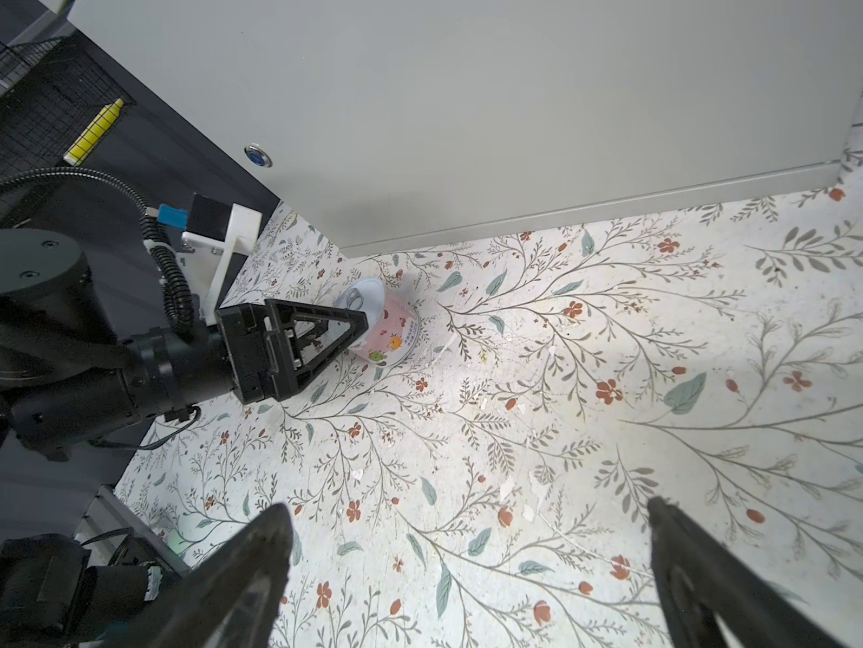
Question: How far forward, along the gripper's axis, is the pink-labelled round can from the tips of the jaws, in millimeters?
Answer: 253 mm forward.

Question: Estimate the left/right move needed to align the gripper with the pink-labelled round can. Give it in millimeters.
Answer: Close to 84 mm left.

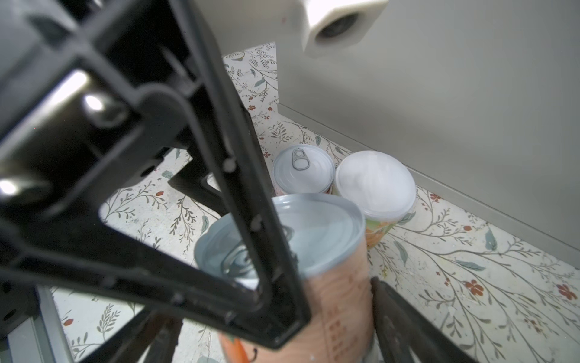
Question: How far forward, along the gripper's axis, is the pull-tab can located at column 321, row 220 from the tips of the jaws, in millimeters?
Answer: 11 mm forward.

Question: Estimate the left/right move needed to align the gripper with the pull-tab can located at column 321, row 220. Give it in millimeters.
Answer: Close to 20 mm right.

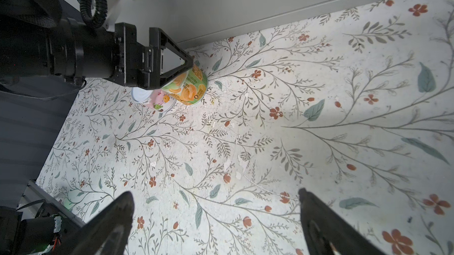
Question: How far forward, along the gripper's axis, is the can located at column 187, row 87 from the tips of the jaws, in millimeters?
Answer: 217 mm forward.

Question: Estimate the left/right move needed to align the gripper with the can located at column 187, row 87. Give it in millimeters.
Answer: Close to 50 mm left.

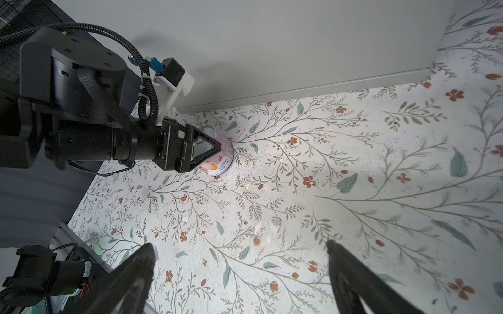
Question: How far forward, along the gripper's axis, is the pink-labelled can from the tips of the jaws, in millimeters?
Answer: 229 mm forward.

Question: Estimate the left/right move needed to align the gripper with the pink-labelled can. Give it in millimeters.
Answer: Close to 47 mm left.

